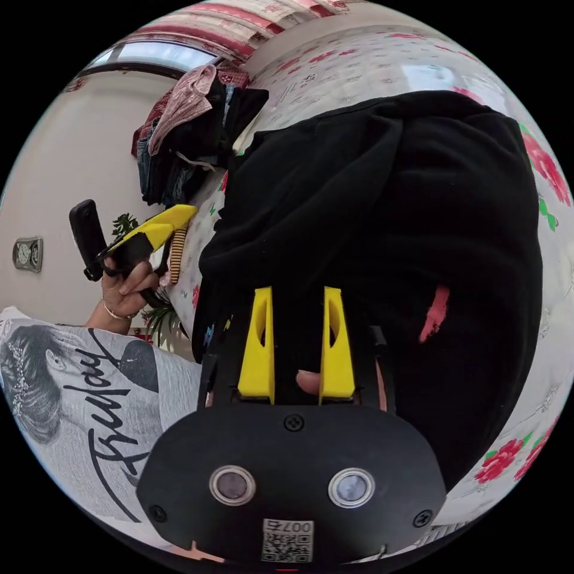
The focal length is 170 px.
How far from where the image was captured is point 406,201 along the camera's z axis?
4.13 inches

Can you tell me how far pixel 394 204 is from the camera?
0.113m

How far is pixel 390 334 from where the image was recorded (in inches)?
5.42

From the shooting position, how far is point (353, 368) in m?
0.065

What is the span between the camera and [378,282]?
0.147 metres

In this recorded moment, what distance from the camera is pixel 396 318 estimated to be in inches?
5.34

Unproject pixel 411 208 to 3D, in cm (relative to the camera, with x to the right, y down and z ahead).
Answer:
(10.1, -6.9, 10.4)

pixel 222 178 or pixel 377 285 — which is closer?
pixel 377 285

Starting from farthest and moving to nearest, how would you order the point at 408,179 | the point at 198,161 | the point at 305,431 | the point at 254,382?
the point at 198,161 → the point at 408,179 → the point at 254,382 → the point at 305,431

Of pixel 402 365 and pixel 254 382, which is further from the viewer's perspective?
pixel 402 365

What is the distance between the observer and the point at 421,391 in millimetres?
110

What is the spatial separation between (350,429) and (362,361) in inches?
1.27

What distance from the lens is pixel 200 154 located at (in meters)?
0.431

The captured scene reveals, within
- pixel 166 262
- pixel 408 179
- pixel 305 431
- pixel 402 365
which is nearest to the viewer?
pixel 305 431

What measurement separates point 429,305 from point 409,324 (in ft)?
0.084

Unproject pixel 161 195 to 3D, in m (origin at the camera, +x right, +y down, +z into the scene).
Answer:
(-0.677, -0.521, 0.653)

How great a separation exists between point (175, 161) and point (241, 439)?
2.960 feet

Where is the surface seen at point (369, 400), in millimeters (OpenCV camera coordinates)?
(32, 42, 53)

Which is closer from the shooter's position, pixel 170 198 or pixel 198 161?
pixel 198 161

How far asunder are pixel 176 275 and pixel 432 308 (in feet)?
2.884

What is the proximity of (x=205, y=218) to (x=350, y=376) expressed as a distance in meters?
0.654

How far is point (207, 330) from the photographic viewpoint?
0.388m

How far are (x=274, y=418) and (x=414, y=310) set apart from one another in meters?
0.145
